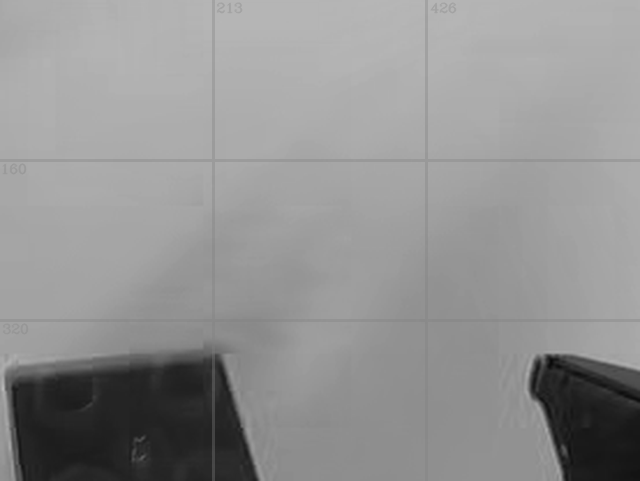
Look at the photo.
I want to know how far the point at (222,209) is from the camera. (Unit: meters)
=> 0.207 meters
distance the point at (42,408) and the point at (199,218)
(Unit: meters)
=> 0.088 meters
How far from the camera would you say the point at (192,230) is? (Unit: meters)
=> 0.200 meters
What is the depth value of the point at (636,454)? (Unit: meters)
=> 0.086 meters
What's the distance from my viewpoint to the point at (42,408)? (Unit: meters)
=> 0.121 meters
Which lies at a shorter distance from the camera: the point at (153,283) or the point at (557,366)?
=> the point at (557,366)
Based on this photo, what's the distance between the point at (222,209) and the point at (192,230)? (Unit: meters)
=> 0.010 meters
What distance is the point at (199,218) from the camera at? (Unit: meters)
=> 0.203 meters
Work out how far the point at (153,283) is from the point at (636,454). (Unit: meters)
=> 0.120 meters
